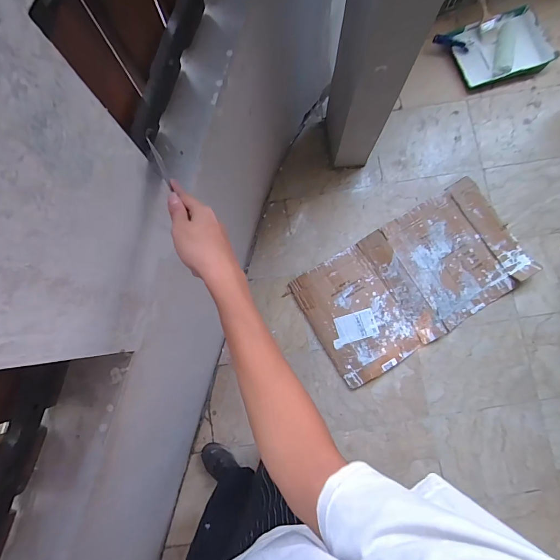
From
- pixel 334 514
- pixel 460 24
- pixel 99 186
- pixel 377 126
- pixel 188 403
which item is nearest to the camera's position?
pixel 334 514

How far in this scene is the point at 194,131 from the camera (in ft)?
1.961

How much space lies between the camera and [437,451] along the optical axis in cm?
124.6

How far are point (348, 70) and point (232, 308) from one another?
36.75 inches

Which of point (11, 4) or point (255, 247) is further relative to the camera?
point (255, 247)

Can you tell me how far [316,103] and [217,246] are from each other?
124.2 centimetres

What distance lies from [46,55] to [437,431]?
4.755 feet

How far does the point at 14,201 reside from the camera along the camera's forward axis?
260mm

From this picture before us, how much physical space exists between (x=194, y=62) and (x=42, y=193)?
457 millimetres

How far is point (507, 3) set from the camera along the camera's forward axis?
151.3 cm

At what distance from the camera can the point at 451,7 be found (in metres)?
1.433

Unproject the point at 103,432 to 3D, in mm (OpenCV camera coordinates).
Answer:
(-272, 235, 524)

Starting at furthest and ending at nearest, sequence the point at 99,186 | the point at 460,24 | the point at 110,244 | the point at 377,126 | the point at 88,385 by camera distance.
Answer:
the point at 460,24 → the point at 377,126 → the point at 88,385 → the point at 110,244 → the point at 99,186

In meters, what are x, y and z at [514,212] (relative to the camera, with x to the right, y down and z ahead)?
(0.921, -0.264, 1.354)

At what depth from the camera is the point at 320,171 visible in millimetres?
1400

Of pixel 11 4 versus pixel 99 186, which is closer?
pixel 11 4

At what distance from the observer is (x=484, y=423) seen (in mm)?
1268

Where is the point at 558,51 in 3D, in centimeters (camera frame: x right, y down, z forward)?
(115.4, -94.9, 143.8)

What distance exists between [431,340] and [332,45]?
42.59 inches

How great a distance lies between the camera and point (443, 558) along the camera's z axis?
0.637 feet

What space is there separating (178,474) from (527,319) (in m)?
1.442

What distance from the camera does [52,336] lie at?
34.9 centimetres
